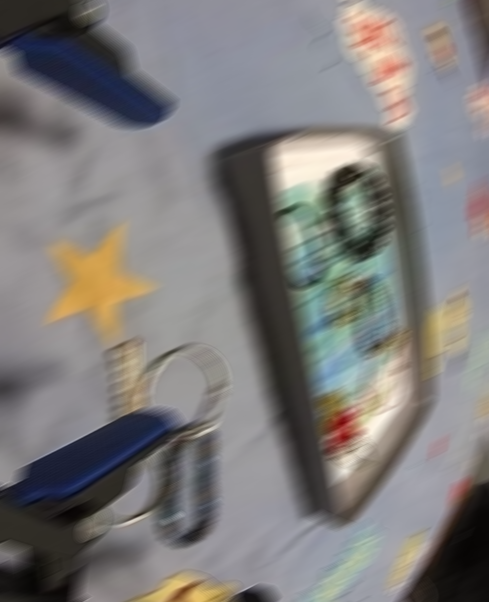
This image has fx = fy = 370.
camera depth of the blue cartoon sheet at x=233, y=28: 192mm.
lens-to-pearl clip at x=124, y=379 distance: 167mm.
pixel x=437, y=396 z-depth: 514mm.
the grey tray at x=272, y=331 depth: 222mm.
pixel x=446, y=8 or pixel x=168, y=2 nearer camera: Pixel x=168, y=2.
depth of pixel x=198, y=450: 198mm.
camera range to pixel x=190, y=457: 195mm.
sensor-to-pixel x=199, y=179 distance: 189mm.
